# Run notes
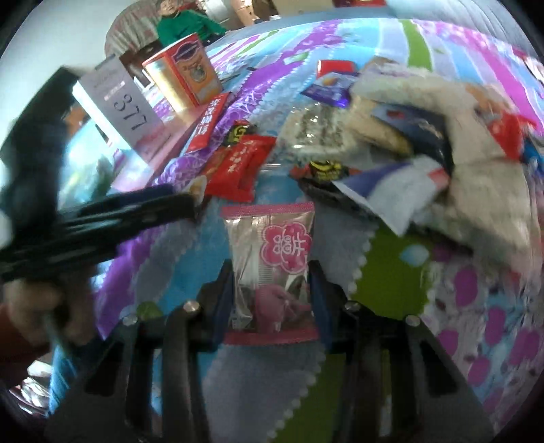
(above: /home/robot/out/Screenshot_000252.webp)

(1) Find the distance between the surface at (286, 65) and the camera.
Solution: 11.4 inches
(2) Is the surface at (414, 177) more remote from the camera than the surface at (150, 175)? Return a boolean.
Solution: false
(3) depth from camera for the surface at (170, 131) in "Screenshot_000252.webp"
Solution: 10.7 inches
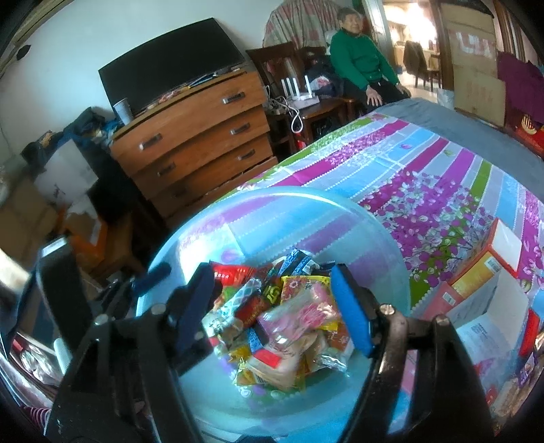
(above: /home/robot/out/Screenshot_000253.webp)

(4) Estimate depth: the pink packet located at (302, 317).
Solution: 8.8 inches
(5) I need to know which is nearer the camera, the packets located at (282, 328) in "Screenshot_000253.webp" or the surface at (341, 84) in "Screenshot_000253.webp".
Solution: the packets located at (282, 328) in "Screenshot_000253.webp"
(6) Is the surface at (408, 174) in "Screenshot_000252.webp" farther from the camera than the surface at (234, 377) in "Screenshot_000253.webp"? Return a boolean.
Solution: false
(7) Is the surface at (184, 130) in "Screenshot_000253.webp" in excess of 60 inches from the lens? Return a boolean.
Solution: false
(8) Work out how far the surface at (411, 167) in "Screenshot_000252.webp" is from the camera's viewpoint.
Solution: 3.9 inches
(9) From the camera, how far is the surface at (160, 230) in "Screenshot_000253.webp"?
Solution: 42.8 inches
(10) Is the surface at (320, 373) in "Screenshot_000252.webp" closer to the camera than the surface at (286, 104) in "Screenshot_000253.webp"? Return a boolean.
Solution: true
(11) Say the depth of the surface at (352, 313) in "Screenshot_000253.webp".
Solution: 3.4 inches
